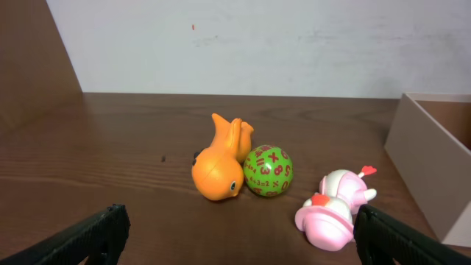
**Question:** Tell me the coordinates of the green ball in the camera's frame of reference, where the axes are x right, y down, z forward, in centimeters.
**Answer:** 3.7, 3.9, 29.6

